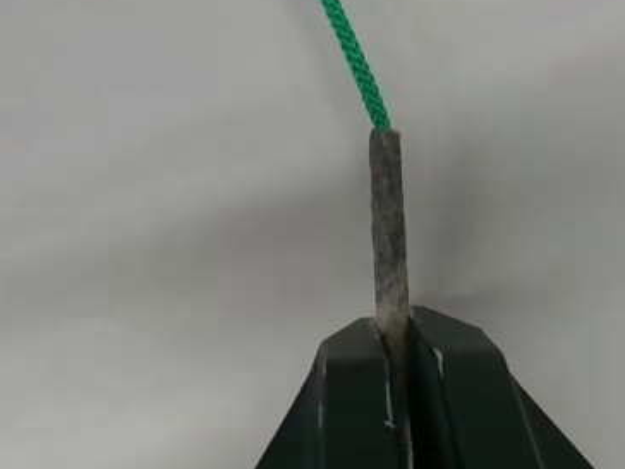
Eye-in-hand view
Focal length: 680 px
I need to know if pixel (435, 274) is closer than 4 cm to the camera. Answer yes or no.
no
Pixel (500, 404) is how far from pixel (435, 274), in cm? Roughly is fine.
3 cm
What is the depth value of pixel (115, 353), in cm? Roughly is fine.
11 cm
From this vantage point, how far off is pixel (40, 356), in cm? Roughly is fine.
11 cm
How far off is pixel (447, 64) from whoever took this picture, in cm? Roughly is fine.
10 cm
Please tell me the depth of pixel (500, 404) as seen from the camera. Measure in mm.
69 mm
